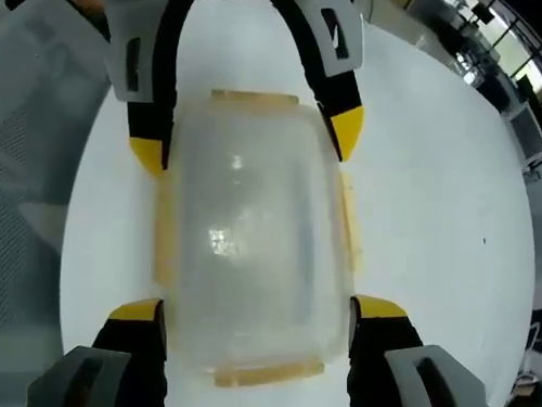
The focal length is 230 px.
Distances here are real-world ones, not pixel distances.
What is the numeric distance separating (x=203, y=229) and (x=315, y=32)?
142 millimetres

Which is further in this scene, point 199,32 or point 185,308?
point 199,32

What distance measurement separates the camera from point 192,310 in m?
0.142

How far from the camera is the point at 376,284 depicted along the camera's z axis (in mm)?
206

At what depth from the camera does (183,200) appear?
0.159 m

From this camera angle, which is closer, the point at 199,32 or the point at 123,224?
the point at 123,224

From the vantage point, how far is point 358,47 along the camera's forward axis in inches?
3.25

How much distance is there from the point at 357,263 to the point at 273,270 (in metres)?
0.093

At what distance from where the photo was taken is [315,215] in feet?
0.590

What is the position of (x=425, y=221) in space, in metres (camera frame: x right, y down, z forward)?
(0.197, 0.026, 0.244)

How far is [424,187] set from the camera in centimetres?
26.0

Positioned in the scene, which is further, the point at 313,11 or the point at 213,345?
the point at 213,345

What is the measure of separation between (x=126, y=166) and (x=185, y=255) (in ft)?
0.349

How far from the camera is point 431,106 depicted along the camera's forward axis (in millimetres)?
331

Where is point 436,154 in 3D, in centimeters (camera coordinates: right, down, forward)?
(26.3, -7.2, 28.8)

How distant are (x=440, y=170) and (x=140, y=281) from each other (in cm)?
40.4

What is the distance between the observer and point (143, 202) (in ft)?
0.582

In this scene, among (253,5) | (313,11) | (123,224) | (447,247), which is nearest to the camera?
(313,11)

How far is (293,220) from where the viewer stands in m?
0.175

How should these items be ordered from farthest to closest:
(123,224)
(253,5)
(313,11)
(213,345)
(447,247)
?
1. (253,5)
2. (447,247)
3. (123,224)
4. (213,345)
5. (313,11)

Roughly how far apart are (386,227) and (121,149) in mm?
283

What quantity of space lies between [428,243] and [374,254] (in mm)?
96

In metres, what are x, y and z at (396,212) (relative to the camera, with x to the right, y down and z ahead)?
(0.143, 0.011, 0.235)
